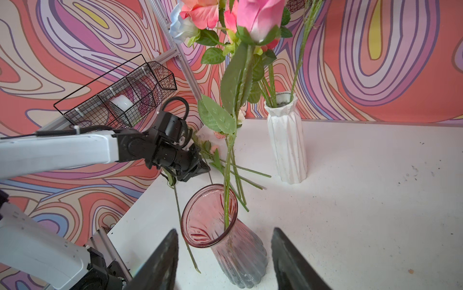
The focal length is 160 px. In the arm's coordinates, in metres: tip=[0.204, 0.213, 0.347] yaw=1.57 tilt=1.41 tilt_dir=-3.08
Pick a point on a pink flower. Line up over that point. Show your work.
Pink flower: at (259, 13)
Going straight down, the gripper lands: below the picture
Gap right in the picture ~ 0.067 m
Gap up in the picture ~ 0.115 m
Picture right, in the arm's axes = (cos(yaw), sin(yaw)) = (cos(1.57), sin(1.57)) = (0.001, 1.000)
Picture up, in the arm's axes = (-sin(yaw), cos(yaw)) = (-1.000, 0.001)
Move = gap right * picture right + gap up * picture up = 0.067 * (0.001, 1.000) + 0.115 * (-1.000, 0.001) = (-0.115, 0.067) m
Target = tip + move = (0.204, 0.213) + (-0.115, 0.067) = (0.089, 0.280) m
Length of the move = sqrt((-0.115)**2 + 0.067**2) = 0.133 m
Already lined up (within 0.02 m)? 0.133 >= 0.02, so no
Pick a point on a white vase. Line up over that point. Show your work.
White vase: at (283, 119)
Going straight down, the gripper lands: below the picture
Gap right in the picture ~ 0.104 m
Gap up in the picture ~ 0.268 m
Picture right, in the arm's axes = (cos(yaw), sin(yaw)) = (cos(1.57), sin(1.57)) = (0.001, 1.000)
Picture up, in the arm's axes = (-sin(yaw), cos(yaw)) = (-1.000, 0.001)
Move = gap right * picture right + gap up * picture up = 0.104 * (0.001, 1.000) + 0.268 * (-1.000, 0.001) = (-0.268, 0.104) m
Target = tip + move = (0.204, 0.213) + (-0.268, 0.104) = (-0.064, 0.317) m
Length of the move = sqrt((-0.268)**2 + 0.104**2) = 0.287 m
Already lined up (within 0.02 m)? 0.287 >= 0.02, so no
